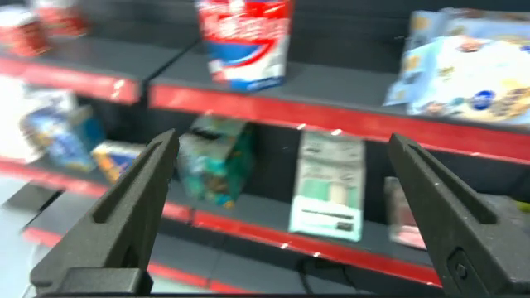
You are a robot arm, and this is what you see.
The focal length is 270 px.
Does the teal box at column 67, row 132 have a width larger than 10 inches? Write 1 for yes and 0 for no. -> 0
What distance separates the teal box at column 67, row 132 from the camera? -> Roughly 70.9 centimeters
